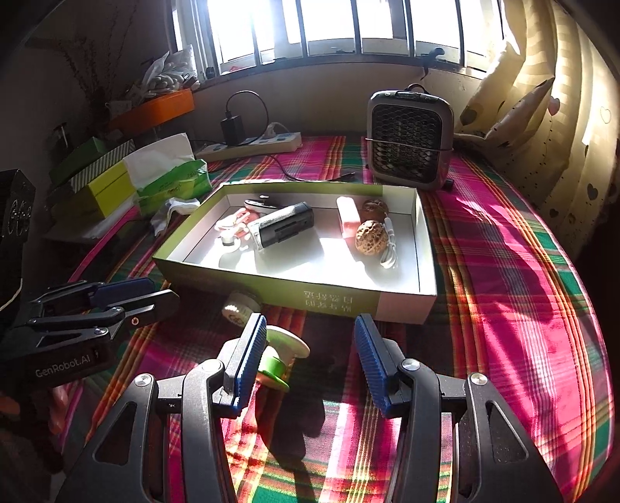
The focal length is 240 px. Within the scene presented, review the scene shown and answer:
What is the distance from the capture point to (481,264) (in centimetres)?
19.0

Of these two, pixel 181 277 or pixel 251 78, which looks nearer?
pixel 181 277

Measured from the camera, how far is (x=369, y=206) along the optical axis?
0.778ft

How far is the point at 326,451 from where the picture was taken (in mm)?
106

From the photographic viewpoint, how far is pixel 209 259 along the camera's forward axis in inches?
9.34

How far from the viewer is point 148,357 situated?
159mm

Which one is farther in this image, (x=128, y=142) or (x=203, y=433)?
(x=128, y=142)

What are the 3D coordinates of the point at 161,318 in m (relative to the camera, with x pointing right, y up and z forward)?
(-0.096, -0.038, 0.132)

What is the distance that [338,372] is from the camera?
0.471 feet

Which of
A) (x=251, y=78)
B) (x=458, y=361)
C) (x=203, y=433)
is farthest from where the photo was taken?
(x=251, y=78)

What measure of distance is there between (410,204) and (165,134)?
67.2 cm

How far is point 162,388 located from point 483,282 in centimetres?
24.1

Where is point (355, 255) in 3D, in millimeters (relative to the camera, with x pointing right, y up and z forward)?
(43, 4, 218)

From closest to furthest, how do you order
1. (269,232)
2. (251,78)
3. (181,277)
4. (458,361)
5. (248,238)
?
(458,361), (181,277), (269,232), (248,238), (251,78)

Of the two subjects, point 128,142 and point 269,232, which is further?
point 128,142

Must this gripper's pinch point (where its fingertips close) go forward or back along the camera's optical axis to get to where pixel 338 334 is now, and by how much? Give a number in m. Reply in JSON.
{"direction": "forward", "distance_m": 0.036}

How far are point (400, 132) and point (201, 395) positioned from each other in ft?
1.050

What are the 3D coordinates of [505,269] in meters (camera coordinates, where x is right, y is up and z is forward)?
(0.199, -0.010, 0.180)

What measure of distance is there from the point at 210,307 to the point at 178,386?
0.433 ft

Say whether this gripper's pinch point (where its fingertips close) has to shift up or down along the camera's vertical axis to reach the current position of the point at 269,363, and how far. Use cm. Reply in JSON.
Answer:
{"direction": "down", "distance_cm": 2.4}

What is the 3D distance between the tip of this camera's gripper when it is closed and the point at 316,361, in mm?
40

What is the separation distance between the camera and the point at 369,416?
11.9cm

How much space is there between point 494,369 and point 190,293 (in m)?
0.267

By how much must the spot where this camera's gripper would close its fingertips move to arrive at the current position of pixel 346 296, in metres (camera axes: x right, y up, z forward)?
(0.024, 0.012, 0.025)

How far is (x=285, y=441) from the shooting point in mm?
113

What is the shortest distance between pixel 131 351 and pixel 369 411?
0.669ft

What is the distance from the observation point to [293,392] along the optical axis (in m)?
0.136
